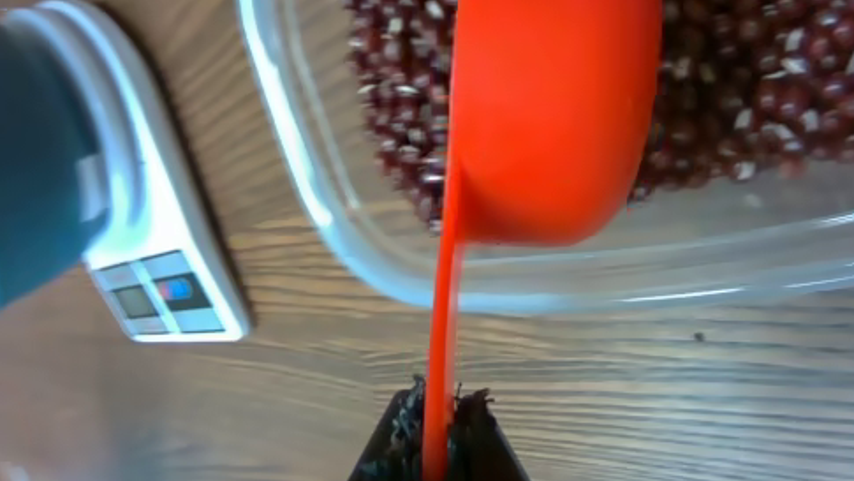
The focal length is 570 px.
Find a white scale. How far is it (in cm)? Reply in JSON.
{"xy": [162, 275], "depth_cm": 34.9}
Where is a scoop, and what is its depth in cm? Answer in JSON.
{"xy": [557, 30], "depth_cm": 9.1}
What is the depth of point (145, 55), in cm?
32.4
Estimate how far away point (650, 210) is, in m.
0.178
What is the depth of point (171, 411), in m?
0.461
